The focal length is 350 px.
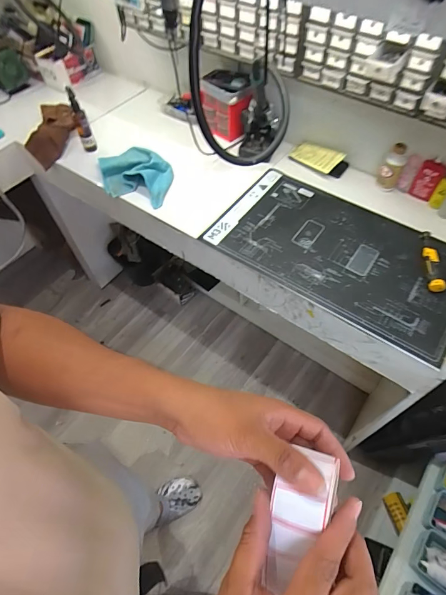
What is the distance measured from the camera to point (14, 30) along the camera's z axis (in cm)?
108.5

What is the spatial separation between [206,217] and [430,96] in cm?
80.6

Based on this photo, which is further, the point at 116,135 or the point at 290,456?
the point at 116,135

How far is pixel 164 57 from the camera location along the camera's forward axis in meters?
1.012

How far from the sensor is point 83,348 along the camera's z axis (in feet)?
1.174

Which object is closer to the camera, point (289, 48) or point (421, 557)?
point (289, 48)

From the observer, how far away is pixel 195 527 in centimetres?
118.6

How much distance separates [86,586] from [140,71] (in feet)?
4.186

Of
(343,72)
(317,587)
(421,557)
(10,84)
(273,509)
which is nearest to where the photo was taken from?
(317,587)

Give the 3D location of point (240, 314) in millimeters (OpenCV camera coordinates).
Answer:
(83, 78, 1599)

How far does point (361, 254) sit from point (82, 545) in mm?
750

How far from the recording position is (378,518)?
1159mm

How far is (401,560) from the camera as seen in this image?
2.780 ft

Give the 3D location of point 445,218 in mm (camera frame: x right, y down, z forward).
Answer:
(567, -202, 879)

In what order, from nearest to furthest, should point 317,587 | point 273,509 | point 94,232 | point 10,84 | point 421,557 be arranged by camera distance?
point 317,587, point 273,509, point 421,557, point 10,84, point 94,232

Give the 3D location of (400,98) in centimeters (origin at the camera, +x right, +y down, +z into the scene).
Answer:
(35.6, -39.8, 70.4)

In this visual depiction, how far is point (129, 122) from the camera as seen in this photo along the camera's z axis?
3.605ft

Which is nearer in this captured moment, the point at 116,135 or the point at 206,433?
the point at 206,433

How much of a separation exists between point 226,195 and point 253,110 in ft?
0.942

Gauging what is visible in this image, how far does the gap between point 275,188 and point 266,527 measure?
835 millimetres

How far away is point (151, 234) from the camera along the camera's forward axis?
3.195 feet

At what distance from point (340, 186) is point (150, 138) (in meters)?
0.581

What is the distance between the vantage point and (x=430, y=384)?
695mm
